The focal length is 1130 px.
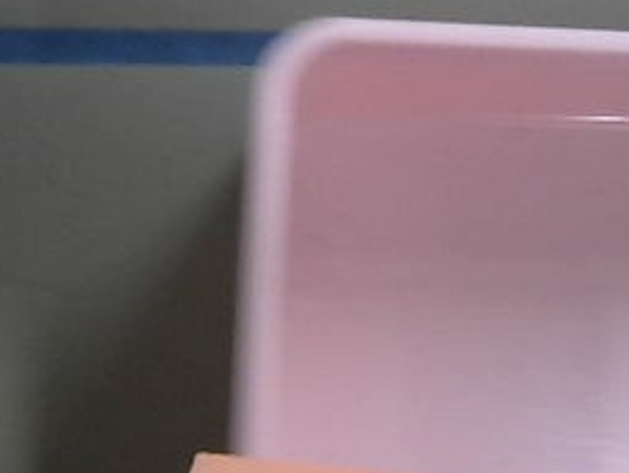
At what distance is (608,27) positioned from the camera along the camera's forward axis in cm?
32.6

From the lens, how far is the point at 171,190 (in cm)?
30.9

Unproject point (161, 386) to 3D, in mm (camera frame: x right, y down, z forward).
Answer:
(-41, 41, 311)

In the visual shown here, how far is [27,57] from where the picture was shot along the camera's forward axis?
303 mm

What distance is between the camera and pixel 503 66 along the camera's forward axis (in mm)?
239

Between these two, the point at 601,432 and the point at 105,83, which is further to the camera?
the point at 601,432

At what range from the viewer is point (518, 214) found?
32.1 centimetres

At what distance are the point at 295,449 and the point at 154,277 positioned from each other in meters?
0.06

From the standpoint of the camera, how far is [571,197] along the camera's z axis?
323 millimetres

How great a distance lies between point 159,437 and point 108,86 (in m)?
0.10

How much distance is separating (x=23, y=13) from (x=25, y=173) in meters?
0.04

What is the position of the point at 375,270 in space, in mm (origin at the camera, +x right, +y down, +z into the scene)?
(17, 9, 316)

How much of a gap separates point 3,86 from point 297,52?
12.3 cm

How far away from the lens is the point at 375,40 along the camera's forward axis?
0.21 metres

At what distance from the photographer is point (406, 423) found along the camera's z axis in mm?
319

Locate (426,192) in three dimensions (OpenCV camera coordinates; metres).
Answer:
(0.031, -0.012, 0.317)

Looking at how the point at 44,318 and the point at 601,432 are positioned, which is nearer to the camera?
the point at 44,318

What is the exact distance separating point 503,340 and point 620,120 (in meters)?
0.07

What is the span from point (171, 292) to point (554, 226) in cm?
11.0

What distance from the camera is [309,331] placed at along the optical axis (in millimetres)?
314

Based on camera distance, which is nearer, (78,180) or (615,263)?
(78,180)
